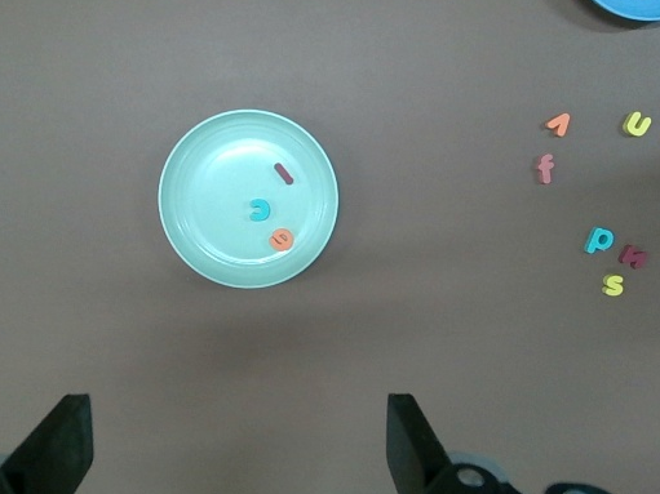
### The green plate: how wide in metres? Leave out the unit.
0.196

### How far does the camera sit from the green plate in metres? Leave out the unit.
0.565

